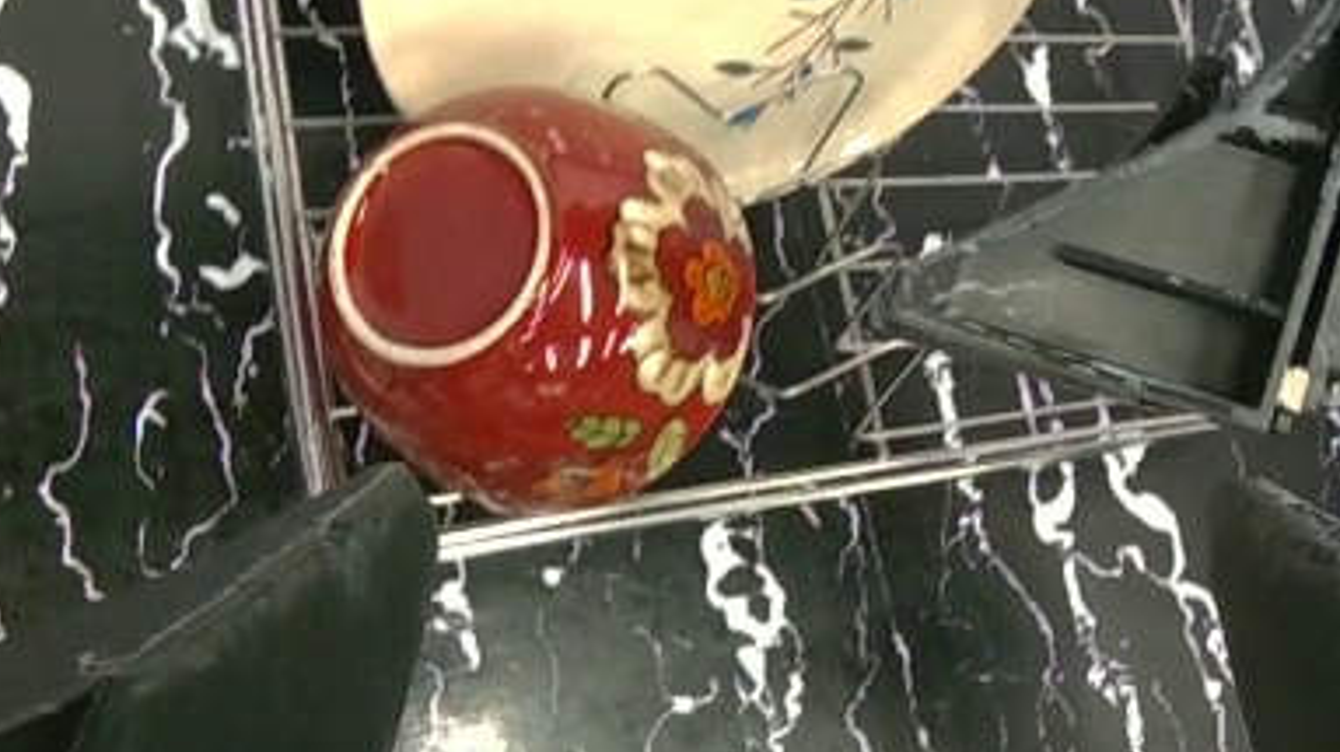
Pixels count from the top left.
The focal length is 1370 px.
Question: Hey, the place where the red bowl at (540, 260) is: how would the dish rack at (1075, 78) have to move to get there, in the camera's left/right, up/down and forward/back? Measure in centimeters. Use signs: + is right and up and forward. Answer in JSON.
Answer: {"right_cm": -16.7, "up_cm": -9.1, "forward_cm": -26.5}

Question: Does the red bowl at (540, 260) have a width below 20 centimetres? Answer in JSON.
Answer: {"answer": true}

